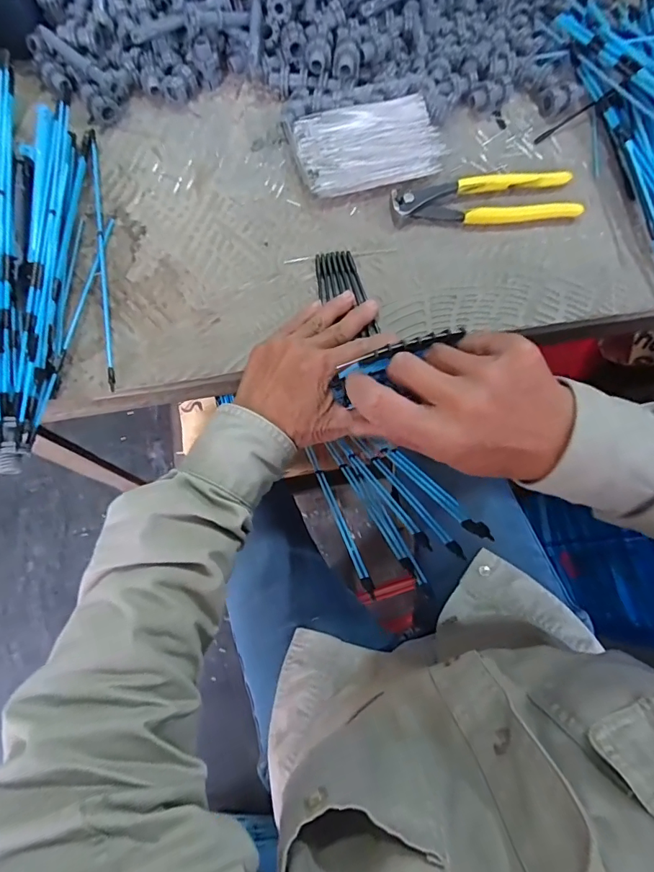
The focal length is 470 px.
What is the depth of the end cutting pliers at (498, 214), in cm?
42.3
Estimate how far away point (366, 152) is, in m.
0.426
